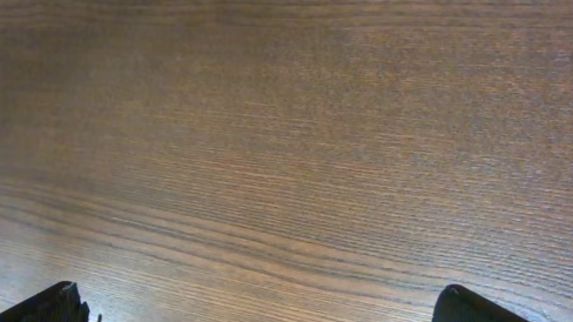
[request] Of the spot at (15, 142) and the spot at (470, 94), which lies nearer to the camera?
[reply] the spot at (470, 94)
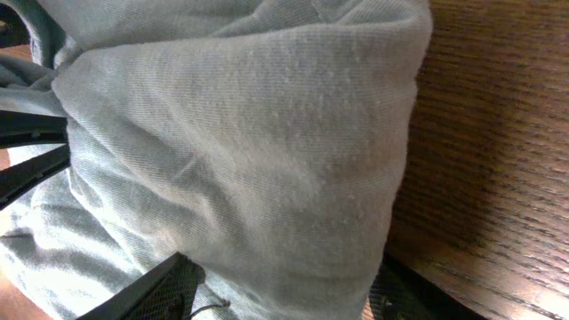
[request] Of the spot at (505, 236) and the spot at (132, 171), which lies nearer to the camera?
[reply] the spot at (505, 236)
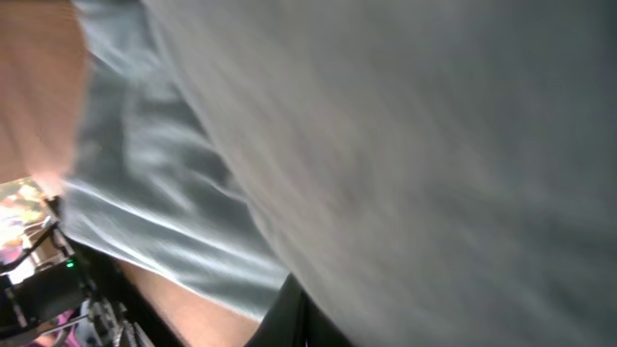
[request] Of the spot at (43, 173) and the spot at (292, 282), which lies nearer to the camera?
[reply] the spot at (292, 282)
